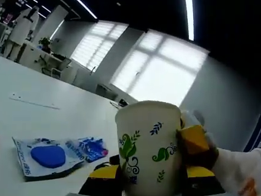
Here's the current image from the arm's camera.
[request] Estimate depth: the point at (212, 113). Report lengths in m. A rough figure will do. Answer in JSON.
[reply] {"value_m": 2.0}
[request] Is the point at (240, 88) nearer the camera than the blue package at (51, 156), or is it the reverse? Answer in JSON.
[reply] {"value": "blue package at (51, 156)"}
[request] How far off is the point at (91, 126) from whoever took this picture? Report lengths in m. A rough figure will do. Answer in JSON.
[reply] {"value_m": 0.6}
